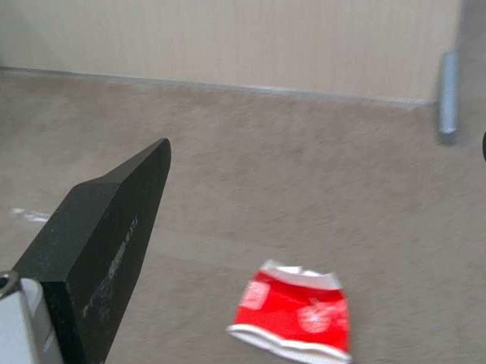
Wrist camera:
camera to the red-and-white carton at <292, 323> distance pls 559 millimeters.
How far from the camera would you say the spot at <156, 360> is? 560 millimeters.
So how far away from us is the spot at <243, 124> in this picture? 919 millimeters.
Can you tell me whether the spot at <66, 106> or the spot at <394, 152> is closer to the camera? The spot at <394, 152>.
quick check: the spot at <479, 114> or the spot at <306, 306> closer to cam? The spot at <306, 306>.
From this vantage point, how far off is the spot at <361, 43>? 896 millimeters.
